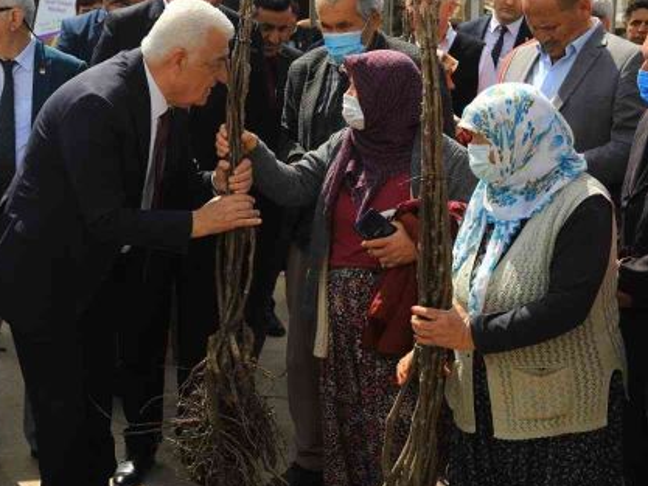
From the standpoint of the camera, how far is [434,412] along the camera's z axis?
9.66 feet

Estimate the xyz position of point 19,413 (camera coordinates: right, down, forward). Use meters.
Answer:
(-1.49, 0.84, 4.97)

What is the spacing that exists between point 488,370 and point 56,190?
1442 mm

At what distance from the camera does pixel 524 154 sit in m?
2.66

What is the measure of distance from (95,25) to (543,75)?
2266mm

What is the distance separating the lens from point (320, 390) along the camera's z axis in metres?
3.66

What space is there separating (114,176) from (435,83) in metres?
1.03

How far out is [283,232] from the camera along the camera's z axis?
13.8ft

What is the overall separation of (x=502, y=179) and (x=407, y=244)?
0.50 metres

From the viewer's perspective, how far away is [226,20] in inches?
123

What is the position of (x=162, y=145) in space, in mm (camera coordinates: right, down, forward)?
(-546, -331, 3432)

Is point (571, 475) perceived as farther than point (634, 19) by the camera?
No

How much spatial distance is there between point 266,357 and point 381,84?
3.03 m

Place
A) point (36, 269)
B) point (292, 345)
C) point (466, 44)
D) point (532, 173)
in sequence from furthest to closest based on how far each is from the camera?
point (466, 44) > point (292, 345) > point (36, 269) > point (532, 173)

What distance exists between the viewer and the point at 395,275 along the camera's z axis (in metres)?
3.15

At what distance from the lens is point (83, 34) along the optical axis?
5.09 m

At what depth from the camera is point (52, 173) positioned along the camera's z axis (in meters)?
3.21

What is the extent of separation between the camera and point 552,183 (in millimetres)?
2705

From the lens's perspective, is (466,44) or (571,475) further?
(466,44)

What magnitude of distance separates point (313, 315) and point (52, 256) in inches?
36.8

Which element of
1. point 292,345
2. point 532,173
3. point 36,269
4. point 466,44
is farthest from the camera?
point 466,44

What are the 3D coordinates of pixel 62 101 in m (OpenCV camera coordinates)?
(-0.82, -0.45, 3.18)

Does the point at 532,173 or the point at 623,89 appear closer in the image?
the point at 532,173
